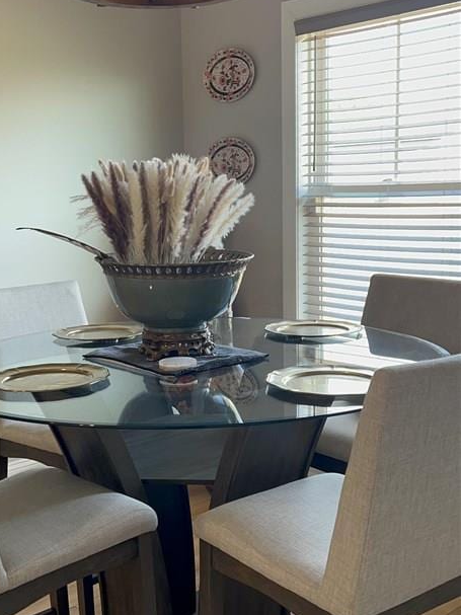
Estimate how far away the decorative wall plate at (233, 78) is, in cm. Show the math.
Endpoints: (230, 48), (229, 102)
Actual size ≈ 25.1 cm
Apparent size = √((230 - 229)² + (102 - 48)²) = 54 px
Focal length ≈ 820 px
Distance from the camera = focal length · actual size / apparent size = 820 · 25.1 / 54 = 381.1 cm
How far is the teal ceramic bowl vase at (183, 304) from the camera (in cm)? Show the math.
Endpoints: (99, 265), (253, 256)
Actual size ≈ 39.2 cm
Apparent size = √((253 - 99)² + (265 - 256)²) = 154 px
Distance from the camera = focal length · actual size / apparent size = 820 · 39.2 / 154 = 208.7 cm
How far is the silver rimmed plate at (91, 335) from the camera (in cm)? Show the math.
Endpoints: (53, 337), (141, 332)
Actual size ≈ 27.4 cm
Apparent size = √((141 - 53)² + (337 - 332)²) = 88 px
Distance from the camera = focal length · actual size / apparent size = 820 · 27.4 / 88 = 255.3 cm
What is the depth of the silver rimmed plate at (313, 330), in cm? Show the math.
Endpoints: (265, 334), (362, 329)
Actual size ≈ 30.0 cm
Apparent size = √((362 - 265)² + (334 - 329)²) = 97 px
Distance from the camera = focal length · actual size / apparent size = 820 · 30.0 / 97 = 253.6 cm
